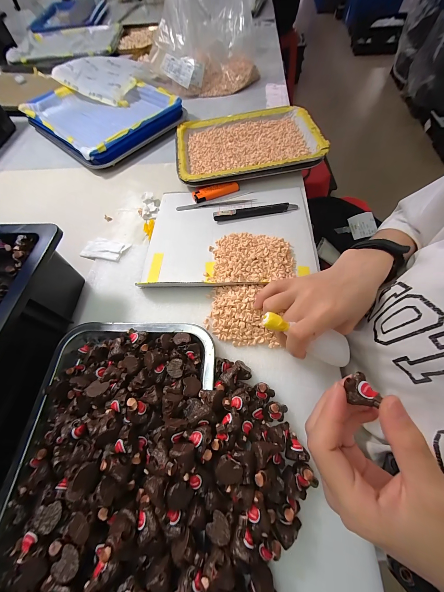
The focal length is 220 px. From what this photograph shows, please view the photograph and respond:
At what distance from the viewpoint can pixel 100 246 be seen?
347 mm

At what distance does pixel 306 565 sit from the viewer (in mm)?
177

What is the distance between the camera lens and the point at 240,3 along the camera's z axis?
0.47 meters

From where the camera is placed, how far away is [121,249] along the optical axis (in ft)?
1.12

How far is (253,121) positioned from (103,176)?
1.054 ft

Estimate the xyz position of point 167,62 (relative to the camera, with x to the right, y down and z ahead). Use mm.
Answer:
(-128, -547, 520)

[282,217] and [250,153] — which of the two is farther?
[250,153]

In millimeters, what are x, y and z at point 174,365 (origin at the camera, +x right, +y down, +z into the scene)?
(-49, 72, 230)

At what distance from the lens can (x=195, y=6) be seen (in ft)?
1.72

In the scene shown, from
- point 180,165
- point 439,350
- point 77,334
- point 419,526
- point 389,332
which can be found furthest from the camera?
point 180,165

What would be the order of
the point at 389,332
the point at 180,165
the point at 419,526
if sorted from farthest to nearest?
the point at 180,165
the point at 389,332
the point at 419,526

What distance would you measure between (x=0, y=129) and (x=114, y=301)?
0.57 meters

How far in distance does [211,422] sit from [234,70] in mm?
742

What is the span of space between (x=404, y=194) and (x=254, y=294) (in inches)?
78.86

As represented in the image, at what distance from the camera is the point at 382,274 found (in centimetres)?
22.0

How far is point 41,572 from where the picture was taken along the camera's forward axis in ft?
0.53

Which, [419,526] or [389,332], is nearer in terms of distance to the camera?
[419,526]

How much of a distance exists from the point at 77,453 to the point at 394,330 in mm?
289

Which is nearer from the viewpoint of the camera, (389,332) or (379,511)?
(379,511)

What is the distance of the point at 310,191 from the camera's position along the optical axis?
0.82 metres

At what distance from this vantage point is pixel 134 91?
21.27 inches

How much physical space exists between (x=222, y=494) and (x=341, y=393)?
0.13 meters

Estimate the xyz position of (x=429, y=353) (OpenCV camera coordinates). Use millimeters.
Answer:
(160, 45, 171)
